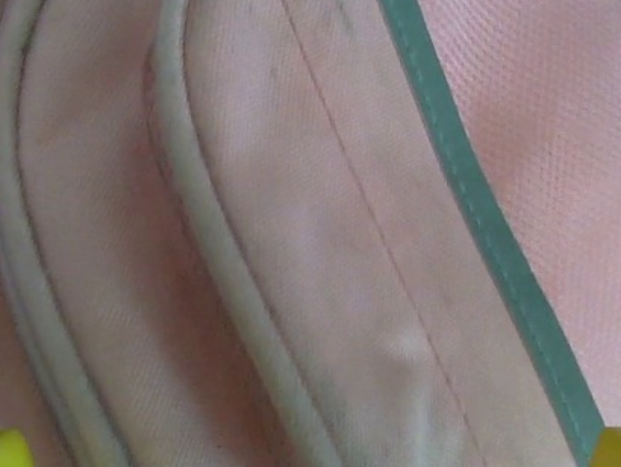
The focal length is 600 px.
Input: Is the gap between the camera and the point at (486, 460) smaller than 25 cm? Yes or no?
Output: yes
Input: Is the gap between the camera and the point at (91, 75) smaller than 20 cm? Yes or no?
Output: yes
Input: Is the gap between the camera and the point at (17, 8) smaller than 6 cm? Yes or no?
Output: no
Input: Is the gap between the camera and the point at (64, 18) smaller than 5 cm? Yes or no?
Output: no
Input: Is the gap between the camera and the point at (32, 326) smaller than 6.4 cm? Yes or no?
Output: no
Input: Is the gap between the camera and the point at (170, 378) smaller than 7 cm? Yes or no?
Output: no
